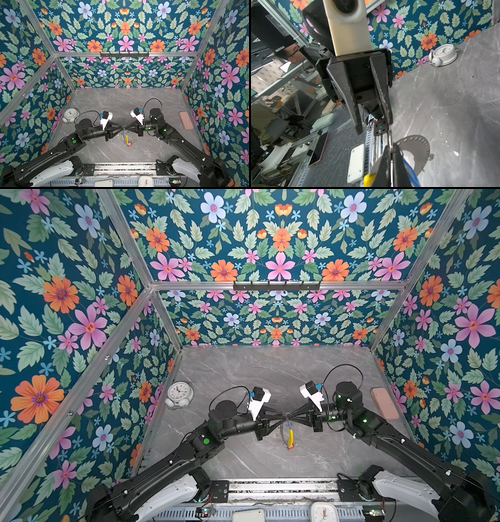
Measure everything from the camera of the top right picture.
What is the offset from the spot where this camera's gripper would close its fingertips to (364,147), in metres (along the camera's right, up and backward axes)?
(-0.054, -0.149, -0.333)

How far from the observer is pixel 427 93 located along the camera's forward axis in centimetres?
44.6

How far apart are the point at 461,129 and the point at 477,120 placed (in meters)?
0.051

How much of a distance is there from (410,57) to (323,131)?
0.748 metres

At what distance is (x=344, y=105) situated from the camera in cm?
12.8

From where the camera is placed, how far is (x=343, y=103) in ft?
0.415

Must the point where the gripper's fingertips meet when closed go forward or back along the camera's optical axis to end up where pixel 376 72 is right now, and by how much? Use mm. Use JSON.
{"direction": "forward", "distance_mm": 27}

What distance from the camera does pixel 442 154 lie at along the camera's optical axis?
27.5cm

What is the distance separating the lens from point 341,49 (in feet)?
0.441

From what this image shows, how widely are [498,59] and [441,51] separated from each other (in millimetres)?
228

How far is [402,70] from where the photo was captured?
0.736m

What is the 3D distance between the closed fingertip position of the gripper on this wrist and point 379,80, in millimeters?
66

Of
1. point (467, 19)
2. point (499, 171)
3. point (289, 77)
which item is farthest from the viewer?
point (289, 77)

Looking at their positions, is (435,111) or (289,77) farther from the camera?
(289,77)

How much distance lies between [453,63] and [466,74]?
10.1 cm

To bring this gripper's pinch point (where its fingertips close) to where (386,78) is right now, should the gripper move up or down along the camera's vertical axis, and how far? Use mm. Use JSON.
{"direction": "up", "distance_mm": 63}

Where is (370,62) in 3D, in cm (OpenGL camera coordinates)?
(-0.5, 3.6, -13.3)

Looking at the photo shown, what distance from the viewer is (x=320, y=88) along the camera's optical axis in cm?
132.1

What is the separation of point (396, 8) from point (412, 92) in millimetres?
428

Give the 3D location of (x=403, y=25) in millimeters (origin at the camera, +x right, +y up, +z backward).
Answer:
(167, 368, -578)

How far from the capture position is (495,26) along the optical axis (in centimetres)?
45.5

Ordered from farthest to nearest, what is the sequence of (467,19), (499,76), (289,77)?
(289,77), (467,19), (499,76)

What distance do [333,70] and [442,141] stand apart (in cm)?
34.2

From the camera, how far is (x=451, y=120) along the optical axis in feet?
1.030

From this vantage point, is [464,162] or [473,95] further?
[473,95]

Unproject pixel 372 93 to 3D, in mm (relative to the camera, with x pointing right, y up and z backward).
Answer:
(-3, 0, -166)

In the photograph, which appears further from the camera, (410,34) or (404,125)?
(410,34)
